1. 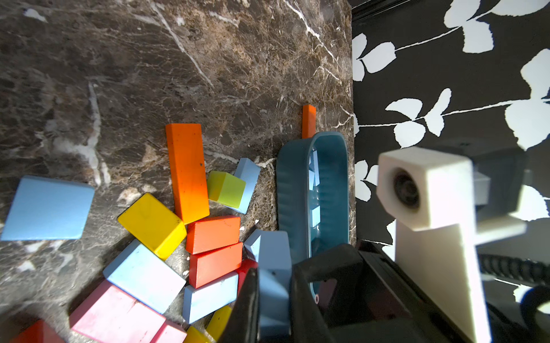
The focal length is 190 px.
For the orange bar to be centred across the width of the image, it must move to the right.
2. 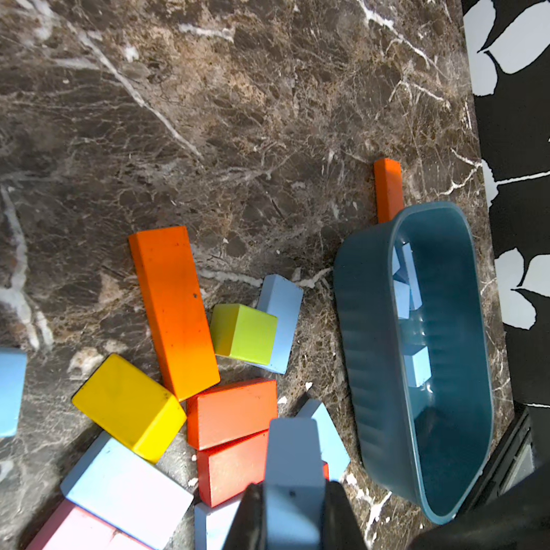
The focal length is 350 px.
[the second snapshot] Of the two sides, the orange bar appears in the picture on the left.
